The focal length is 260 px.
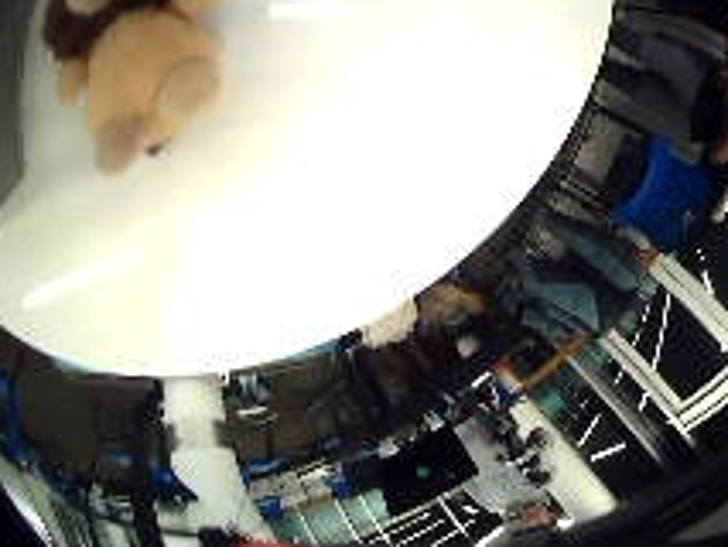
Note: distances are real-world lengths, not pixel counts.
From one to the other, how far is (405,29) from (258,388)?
79.5 cm

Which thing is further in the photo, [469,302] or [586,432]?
[586,432]

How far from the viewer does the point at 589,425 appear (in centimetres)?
426.1

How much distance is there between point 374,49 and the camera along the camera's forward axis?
153 mm

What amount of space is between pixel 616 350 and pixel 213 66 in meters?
3.263

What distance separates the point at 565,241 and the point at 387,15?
141.7 centimetres

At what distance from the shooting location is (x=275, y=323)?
0.329 m

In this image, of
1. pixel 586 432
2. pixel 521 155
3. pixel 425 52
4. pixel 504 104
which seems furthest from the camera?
pixel 586 432

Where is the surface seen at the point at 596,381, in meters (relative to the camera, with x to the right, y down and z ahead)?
(2.606, 1.372, 2.145)

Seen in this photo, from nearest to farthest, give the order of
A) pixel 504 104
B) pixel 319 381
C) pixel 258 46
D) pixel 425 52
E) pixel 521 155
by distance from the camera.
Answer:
pixel 258 46
pixel 425 52
pixel 504 104
pixel 521 155
pixel 319 381

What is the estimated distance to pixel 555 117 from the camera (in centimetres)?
27.1

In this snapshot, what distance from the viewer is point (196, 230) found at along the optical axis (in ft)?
0.665

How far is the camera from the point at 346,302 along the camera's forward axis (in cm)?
36.0

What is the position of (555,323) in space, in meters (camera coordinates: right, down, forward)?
(1.113, 0.330, 1.271)

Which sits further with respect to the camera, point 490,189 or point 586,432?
point 586,432

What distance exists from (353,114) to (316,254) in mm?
148

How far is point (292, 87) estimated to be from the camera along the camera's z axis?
155 mm

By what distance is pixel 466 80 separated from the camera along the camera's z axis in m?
0.194

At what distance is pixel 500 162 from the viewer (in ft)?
0.959

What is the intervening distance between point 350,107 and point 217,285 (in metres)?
0.214

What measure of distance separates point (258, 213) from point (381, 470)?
1.302m

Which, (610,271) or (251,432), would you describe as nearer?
(610,271)

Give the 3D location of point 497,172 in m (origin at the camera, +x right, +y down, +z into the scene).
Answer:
(0.181, -0.135, 0.304)
